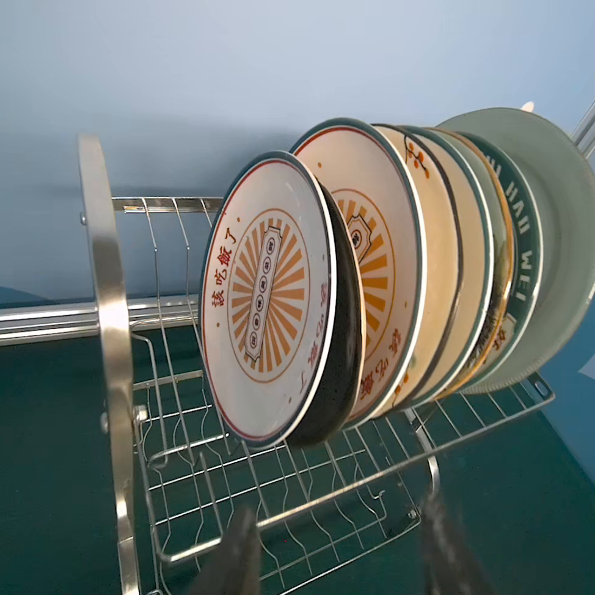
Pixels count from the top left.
(1) So if I just push forward from here, do I pass within 3 cm of the orange-sunburst white plate near (267, 297)? Write 1 for yes and 0 for no.
Solution: 0
(2) Tell me whether the jaws would still fall short of the orange-sunburst white plate near (267, 297) once pushed 10 cm along their axis. Write 1 for yes and 0 for no.
Solution: 1
